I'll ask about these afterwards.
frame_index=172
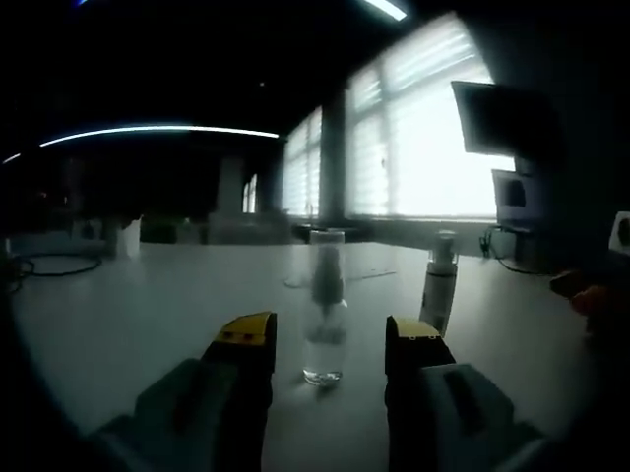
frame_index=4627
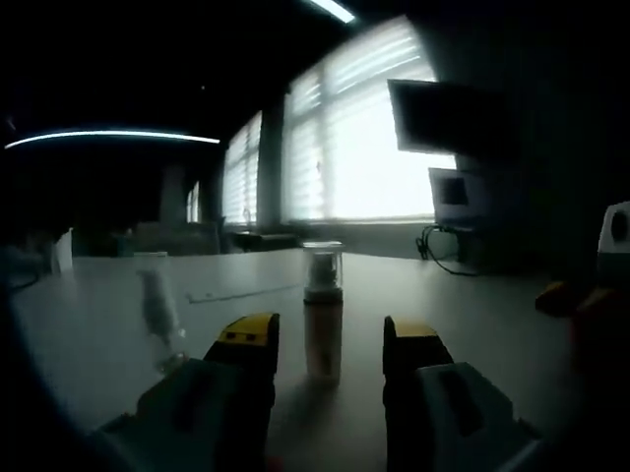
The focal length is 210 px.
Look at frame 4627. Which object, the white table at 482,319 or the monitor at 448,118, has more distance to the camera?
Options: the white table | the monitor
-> the monitor
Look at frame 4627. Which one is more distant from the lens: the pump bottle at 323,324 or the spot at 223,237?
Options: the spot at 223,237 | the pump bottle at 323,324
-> the spot at 223,237
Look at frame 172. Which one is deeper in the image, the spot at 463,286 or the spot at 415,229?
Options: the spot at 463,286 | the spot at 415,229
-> the spot at 415,229
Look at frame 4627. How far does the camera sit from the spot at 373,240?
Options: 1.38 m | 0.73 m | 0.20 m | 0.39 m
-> 1.38 m
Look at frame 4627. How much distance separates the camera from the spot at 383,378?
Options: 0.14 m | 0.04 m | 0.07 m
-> 0.14 m
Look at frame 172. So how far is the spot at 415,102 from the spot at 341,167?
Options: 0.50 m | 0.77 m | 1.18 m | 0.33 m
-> 1.18 m
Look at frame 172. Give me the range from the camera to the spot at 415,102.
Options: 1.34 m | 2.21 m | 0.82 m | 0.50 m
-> 1.34 m
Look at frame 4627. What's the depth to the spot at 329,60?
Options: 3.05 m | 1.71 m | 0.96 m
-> 1.71 m
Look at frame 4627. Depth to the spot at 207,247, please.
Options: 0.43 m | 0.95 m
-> 0.95 m
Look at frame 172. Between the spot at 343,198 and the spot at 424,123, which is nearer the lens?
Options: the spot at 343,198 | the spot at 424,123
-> the spot at 424,123
